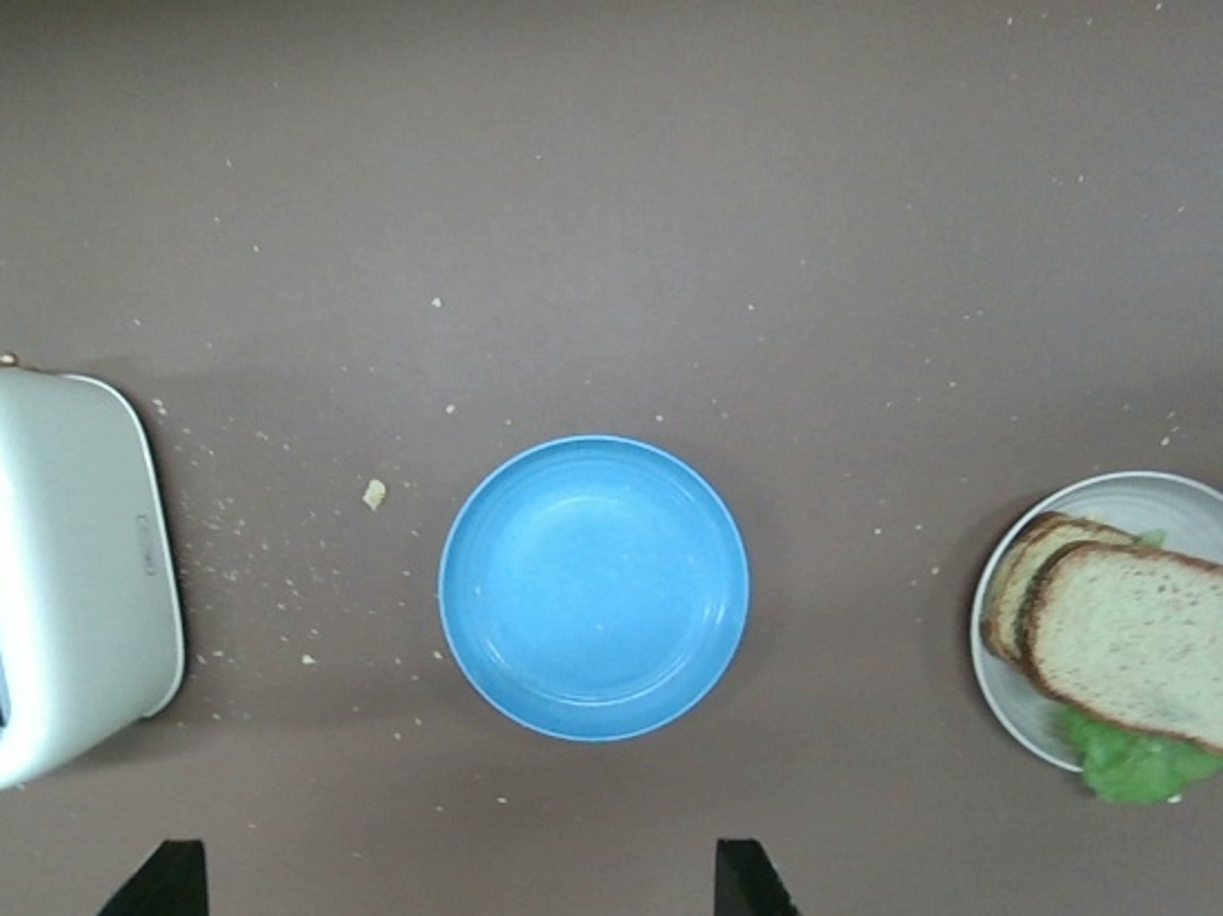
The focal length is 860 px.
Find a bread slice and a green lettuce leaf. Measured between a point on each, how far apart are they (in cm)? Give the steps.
Bread slice: pixel (1121, 634), depth ≈ 52.2 cm
Green lettuce leaf: pixel (1130, 768), depth ≈ 54.1 cm
Gap in the image plane ≈ 8.9 cm
Depth gap = 54.1 - 52.2 = 1.9 cm
Distance = √(gap in the image plane² + depth gap²) = √(8.9² + 1.9²) = 9.1 cm
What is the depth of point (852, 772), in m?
0.584
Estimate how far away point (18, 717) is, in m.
0.426
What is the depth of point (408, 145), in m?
0.555
